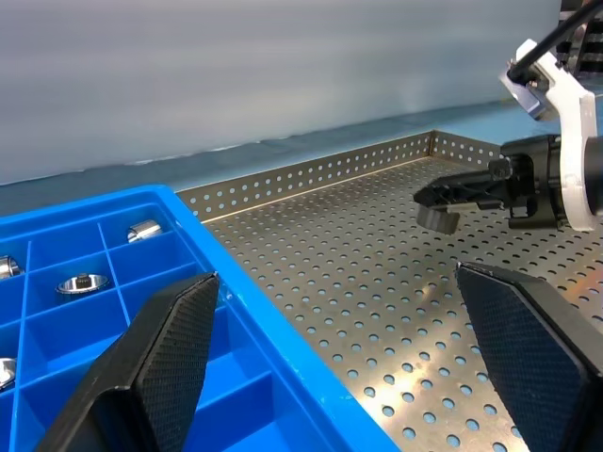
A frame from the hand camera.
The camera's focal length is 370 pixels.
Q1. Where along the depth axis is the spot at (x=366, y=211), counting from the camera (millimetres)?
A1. It's roughly 422mm from the lens.

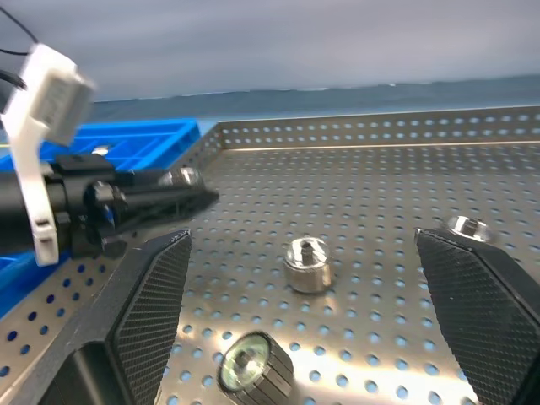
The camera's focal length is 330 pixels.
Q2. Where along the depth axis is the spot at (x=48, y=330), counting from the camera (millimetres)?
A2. It's roughly 246mm from the lens.

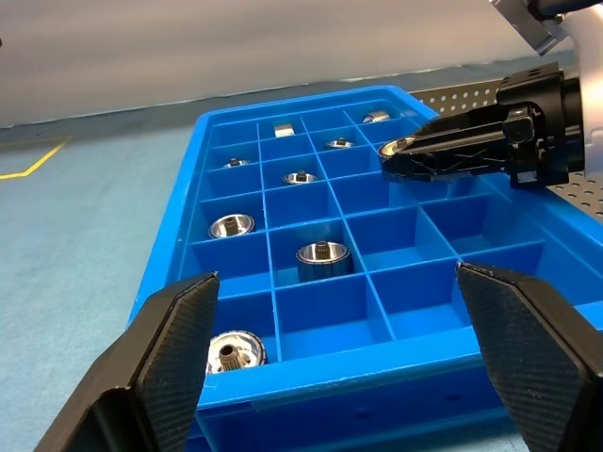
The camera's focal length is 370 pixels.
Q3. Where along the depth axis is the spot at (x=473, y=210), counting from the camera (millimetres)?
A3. It's roughly 242mm from the lens.

